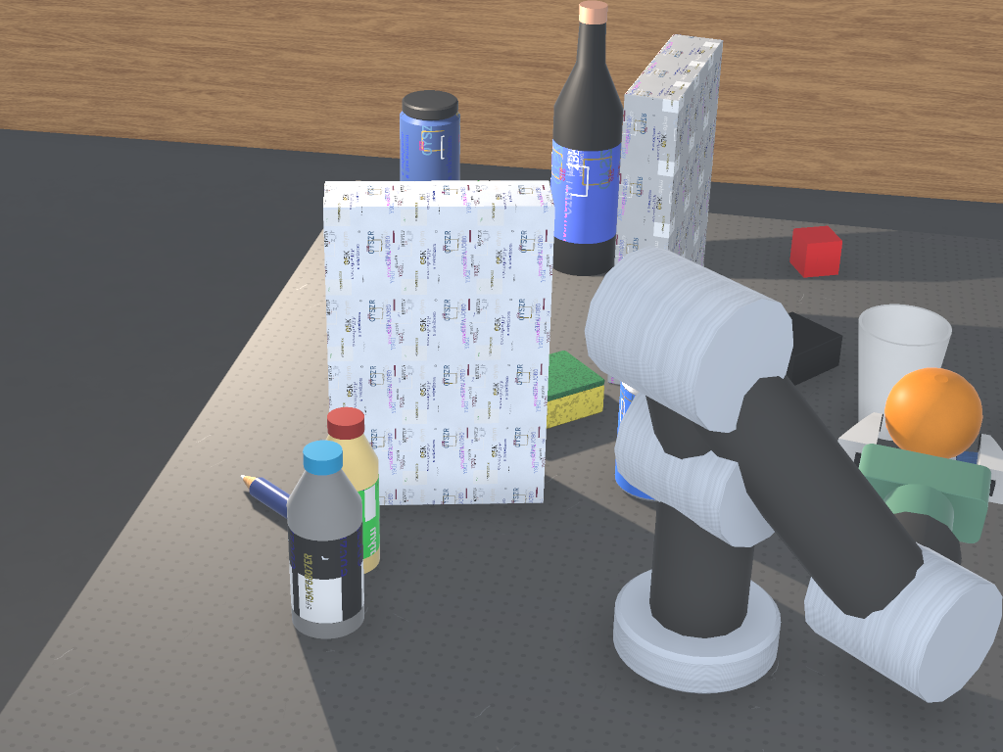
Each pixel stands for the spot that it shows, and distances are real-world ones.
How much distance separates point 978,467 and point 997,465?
2.7 cm

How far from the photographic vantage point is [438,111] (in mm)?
2003

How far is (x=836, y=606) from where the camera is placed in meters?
1.28

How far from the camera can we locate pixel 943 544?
51.59 inches

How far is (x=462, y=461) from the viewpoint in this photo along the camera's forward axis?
151.7 cm

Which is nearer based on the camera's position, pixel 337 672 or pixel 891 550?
pixel 891 550

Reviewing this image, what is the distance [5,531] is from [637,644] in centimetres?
181.0

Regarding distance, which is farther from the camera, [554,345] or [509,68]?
[509,68]

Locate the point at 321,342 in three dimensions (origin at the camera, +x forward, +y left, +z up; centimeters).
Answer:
(180.1, 18.7, 3.5)

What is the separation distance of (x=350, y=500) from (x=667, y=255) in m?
0.31

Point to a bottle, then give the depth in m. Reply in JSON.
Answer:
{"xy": [587, 155], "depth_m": 1.881}

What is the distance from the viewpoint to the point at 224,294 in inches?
144.01

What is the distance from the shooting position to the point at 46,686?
1309 mm

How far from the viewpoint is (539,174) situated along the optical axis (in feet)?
14.00

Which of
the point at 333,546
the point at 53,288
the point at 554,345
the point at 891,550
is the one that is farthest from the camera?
the point at 53,288

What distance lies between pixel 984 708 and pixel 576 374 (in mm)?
532

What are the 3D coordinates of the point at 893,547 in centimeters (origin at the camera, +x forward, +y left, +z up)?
(124.6, -28.2, -12.3)

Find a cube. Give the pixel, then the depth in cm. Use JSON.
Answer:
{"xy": [816, 251], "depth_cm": 194.8}

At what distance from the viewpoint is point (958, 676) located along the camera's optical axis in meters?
1.28
